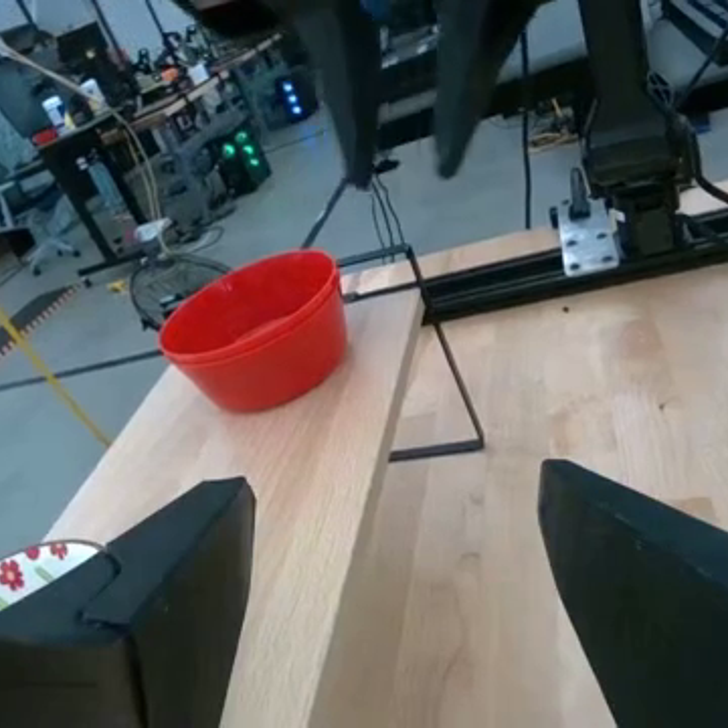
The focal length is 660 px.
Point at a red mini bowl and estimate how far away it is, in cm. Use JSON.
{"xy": [267, 365], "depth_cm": 36.2}
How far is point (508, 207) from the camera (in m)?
2.85
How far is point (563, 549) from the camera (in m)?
0.10
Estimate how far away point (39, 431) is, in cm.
287.2
